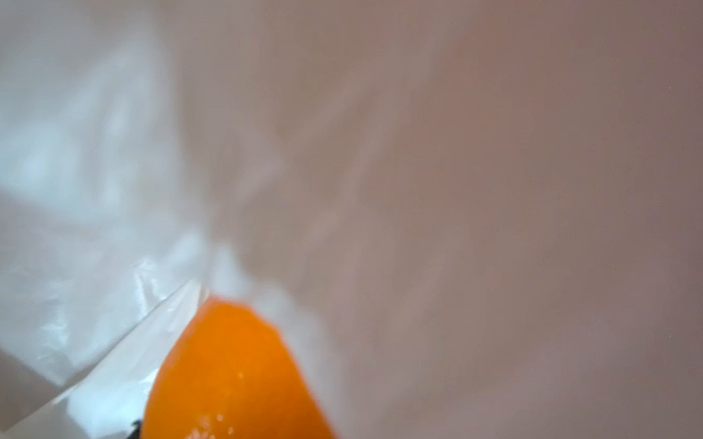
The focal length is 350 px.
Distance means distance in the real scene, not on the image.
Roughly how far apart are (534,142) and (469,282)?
2.18 inches

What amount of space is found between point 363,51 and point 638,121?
111 millimetres

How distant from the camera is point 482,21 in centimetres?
13.6

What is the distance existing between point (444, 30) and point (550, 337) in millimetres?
118

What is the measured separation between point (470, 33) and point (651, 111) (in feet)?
0.257

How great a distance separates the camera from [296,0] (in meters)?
0.118

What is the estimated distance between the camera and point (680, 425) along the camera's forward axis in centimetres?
17.2

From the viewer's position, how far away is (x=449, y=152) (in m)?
0.138

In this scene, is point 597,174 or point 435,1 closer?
point 435,1

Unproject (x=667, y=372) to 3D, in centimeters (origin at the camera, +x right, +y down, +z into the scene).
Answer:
(12.7, 5.9, 16.8)

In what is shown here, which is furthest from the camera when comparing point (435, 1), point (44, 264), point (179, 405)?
point (435, 1)

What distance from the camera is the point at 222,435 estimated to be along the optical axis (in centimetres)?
6.6

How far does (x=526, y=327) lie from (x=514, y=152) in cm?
6.4

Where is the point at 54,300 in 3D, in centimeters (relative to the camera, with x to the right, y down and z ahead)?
(-10.2, 2.6, 10.8)

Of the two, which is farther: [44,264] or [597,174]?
[597,174]

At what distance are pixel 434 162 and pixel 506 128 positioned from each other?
0.098ft

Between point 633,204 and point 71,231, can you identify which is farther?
point 633,204

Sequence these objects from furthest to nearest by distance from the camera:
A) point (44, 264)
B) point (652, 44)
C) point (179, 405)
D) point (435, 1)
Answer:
point (652, 44) > point (435, 1) > point (44, 264) > point (179, 405)

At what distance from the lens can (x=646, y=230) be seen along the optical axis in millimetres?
160

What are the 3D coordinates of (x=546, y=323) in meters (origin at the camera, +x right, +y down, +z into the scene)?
(0.075, 0.038, 0.153)

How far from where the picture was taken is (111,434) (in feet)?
0.371

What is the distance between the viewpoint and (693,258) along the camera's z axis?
0.166 metres

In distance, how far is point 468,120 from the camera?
0.138 m
